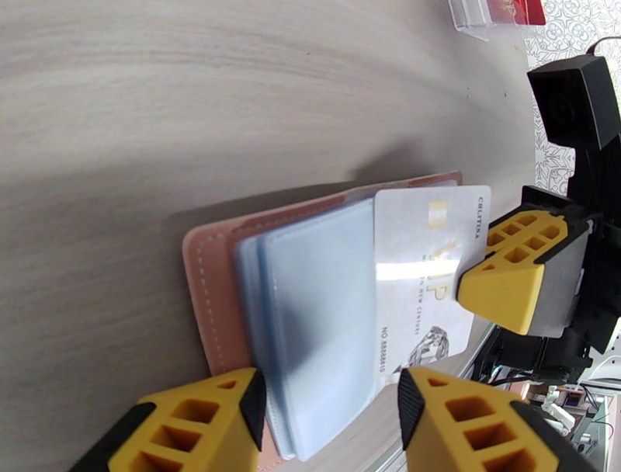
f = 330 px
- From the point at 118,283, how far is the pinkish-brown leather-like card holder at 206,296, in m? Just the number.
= 0.023
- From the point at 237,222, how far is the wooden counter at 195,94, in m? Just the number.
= 0.036
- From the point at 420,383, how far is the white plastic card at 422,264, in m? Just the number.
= 0.057
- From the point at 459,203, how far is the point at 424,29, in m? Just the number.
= 0.118
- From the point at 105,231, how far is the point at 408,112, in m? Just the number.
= 0.141
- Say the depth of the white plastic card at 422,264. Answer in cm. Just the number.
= 12.4
